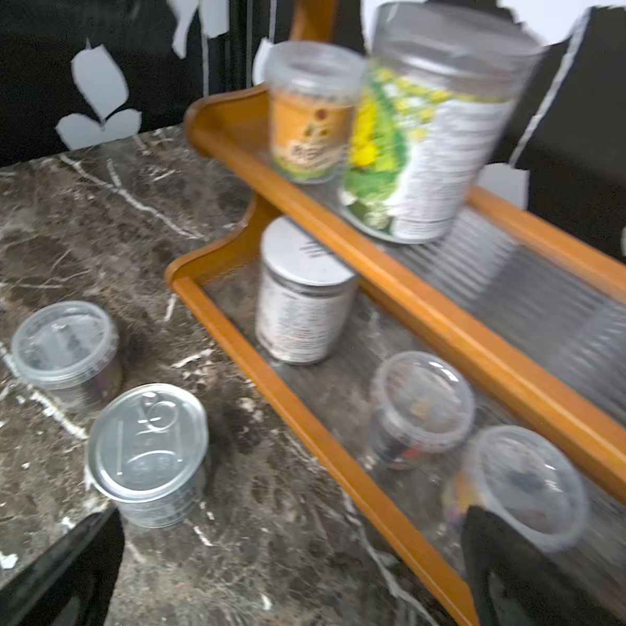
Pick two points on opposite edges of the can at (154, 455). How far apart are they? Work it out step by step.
True size: about 7.4 cm
Edges: (86, 452), (205, 458)
Size in pixels = sqrt((205 - 86)^2 + (458 - 452)^2) = 119 px
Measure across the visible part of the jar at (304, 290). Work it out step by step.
True size: about 7.7 cm
Edges: (259, 288), (355, 294)
Size in pixels = sqrt((355 - 259)^2 + (294 - 288)^2) = 96 px
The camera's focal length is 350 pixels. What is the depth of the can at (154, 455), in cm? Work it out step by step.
Depth = focal length * true size / size in pixels = 350 * 7.4 / 119 = 21.8 cm
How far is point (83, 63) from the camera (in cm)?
53.8
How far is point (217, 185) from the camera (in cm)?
53.2
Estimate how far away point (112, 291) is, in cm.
38.2
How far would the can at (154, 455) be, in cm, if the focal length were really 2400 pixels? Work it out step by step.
Depth = focal length * true size / size in pixels = 2400 * 7.4 / 119 = 149.2 cm
